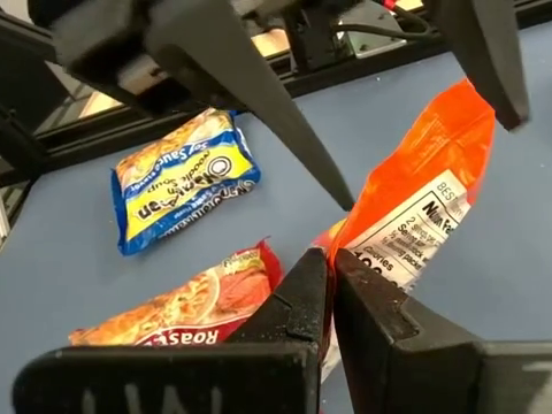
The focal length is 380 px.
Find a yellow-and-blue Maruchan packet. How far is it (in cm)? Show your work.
Position in the image: (194, 168)
Endpoints: (116, 213), (244, 141)
Size in the image = √((244 - 116)² + (213 - 141)²) = 147 px
Actual size ≈ 12.4 cm
Depth = focal length × actual size / size in the image = 380 × 12.4 / 147 = 32.1 cm
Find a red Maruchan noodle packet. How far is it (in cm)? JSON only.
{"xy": [192, 315], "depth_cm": 21.2}
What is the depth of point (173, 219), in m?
0.301
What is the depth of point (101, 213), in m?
0.362
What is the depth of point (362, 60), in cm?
37.0
